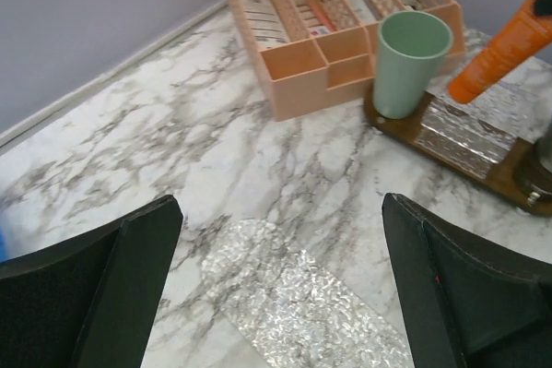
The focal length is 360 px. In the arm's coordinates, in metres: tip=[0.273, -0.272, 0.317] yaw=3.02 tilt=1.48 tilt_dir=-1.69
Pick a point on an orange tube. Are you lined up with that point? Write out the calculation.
Orange tube: at (527, 32)
Going straight down, the gripper lands at: (297, 329)
Offset right in the image: about 0.186 m
Offset up in the image: about 0.166 m
Image right, in the arm's axes = (cos(yaw), sin(yaw)) = (cos(3.02), sin(3.02)) = (-0.993, 0.121)
Image up, in the arm's axes = (-sin(yaw), cos(yaw)) = (-0.121, -0.993)
Move = offset right * image right + offset up * image up = 0.186 * (-0.993, 0.121) + 0.166 * (-0.121, -0.993) = (-0.205, -0.142) m
Target = tip + move = (0.273, -0.272) + (-0.205, -0.142) = (0.068, -0.414) m
Length of the move = sqrt((-0.205)^2 + (-0.142)^2) = 0.249 m
Lined up (within 0.02 m)? 0.249 >= 0.02, so no
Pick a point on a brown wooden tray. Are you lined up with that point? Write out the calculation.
Brown wooden tray: at (499, 182)
Going straight down, the gripper lands at: (297, 329)
Offset right in the image: about 0.262 m
Offset up in the image: about 0.164 m
Image right, in the arm's axes = (cos(yaw), sin(yaw)) = (cos(3.02), sin(3.02)) = (-0.993, 0.121)
Image up, in the arm's axes = (-sin(yaw), cos(yaw)) = (-0.121, -0.993)
Move = offset right * image right + offset up * image up = 0.262 * (-0.993, 0.121) + 0.164 * (-0.121, -0.993) = (-0.280, -0.131) m
Target = tip + move = (0.273, -0.272) + (-0.280, -0.131) = (-0.007, -0.403) m
Length of the move = sqrt((-0.280)^2 + (-0.131)^2) = 0.309 m
Lined up (within 0.02 m)? 0.309 >= 0.02, so no
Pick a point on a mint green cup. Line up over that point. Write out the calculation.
Mint green cup: at (415, 37)
Going straight down, the gripper lands at: (297, 329)
Offset right in the image: about 0.161 m
Offset up in the image: about 0.327 m
Image right, in the arm's axes = (cos(yaw), sin(yaw)) = (cos(3.02), sin(3.02)) = (-0.993, 0.121)
Image up, in the arm's axes = (-sin(yaw), cos(yaw)) = (-0.121, -0.993)
Move = offset right * image right + offset up * image up = 0.161 * (-0.993, 0.121) + 0.327 * (-0.121, -0.993) = (-0.199, -0.305) m
Target = tip + move = (0.273, -0.272) + (-0.199, -0.305) = (0.074, -0.577) m
Length of the move = sqrt((-0.199)^2 + (-0.305)^2) = 0.364 m
Lined up already (within 0.02 m)? 0.364 >= 0.02, so no
